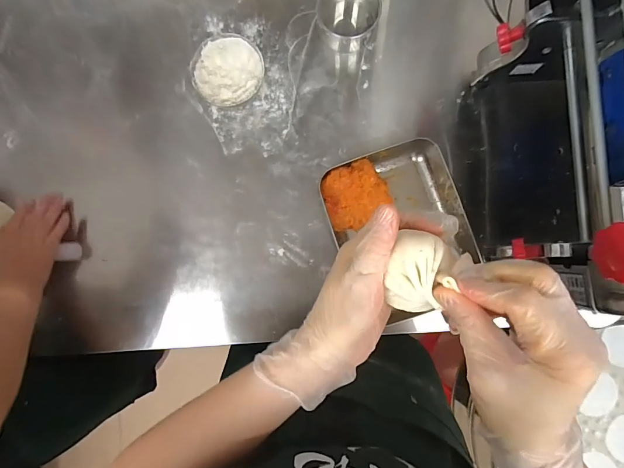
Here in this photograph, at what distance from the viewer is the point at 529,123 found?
0.676 metres

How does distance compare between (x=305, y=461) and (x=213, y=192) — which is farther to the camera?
(x=213, y=192)

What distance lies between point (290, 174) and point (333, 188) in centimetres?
8.3

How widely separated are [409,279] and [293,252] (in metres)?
0.350

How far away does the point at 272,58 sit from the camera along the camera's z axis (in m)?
0.588

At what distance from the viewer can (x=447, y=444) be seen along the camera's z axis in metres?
0.383

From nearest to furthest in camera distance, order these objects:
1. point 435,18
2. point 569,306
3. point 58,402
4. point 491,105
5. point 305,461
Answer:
point 569,306, point 305,461, point 58,402, point 491,105, point 435,18

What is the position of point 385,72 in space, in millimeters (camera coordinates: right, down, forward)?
(189, -415, 907)

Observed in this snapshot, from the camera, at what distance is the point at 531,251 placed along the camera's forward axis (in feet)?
1.374

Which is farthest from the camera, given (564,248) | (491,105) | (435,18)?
(435,18)

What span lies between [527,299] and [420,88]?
2.811 ft

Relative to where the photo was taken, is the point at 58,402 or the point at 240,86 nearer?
the point at 240,86

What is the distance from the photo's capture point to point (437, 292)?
0.234 metres

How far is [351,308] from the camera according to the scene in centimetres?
24.3

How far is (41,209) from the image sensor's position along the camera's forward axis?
0.557 meters

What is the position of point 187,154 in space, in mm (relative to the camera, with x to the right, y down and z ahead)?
(-204, -131, 579)

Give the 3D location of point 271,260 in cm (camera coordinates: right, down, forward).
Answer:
(-6.6, 4.3, 57.5)

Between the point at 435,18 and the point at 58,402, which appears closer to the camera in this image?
the point at 58,402

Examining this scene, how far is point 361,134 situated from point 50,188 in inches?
21.67

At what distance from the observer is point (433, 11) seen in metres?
0.842

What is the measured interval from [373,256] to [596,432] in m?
0.838

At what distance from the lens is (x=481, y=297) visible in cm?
21.6

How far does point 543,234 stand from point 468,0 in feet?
1.821
